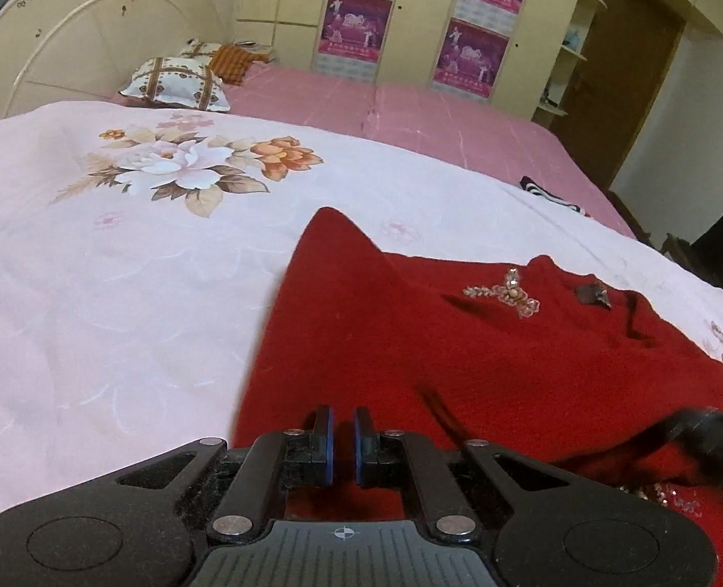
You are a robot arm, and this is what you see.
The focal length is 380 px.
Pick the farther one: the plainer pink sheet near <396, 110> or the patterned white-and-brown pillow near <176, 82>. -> plainer pink sheet
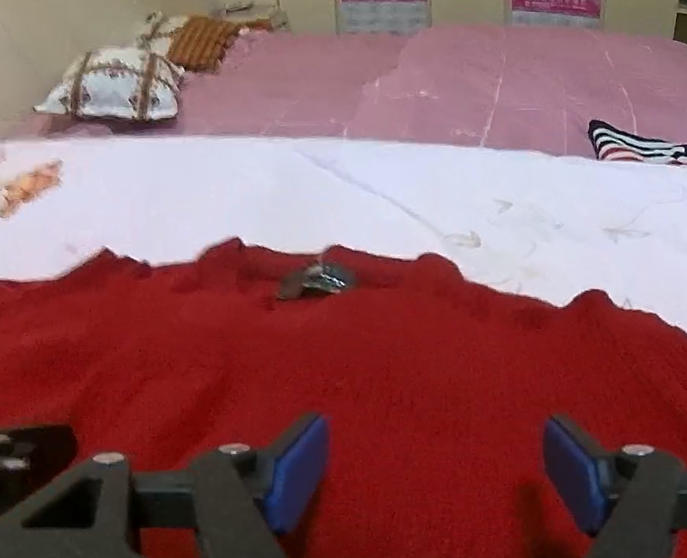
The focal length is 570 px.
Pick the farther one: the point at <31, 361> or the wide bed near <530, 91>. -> wide bed near <530, 91>
